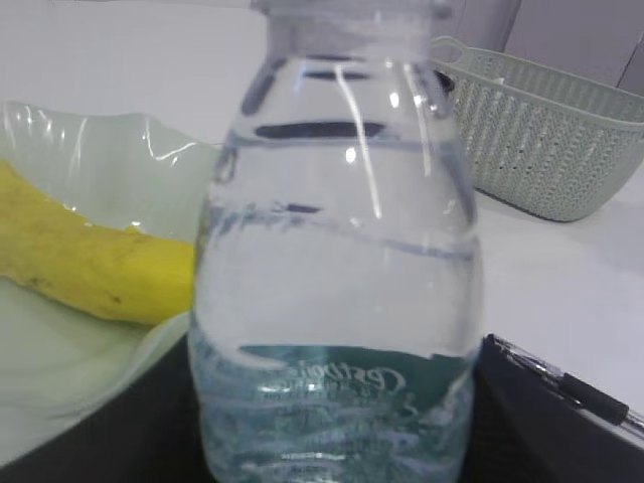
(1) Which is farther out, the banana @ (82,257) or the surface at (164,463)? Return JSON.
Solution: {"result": "banana @ (82,257)"}
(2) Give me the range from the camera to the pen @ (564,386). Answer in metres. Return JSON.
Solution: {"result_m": 0.238}
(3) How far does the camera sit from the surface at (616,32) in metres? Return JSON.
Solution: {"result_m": 1.473}
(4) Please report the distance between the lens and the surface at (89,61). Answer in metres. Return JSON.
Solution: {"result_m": 0.514}
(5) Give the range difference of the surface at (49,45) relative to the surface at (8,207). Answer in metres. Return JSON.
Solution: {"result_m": 0.300}
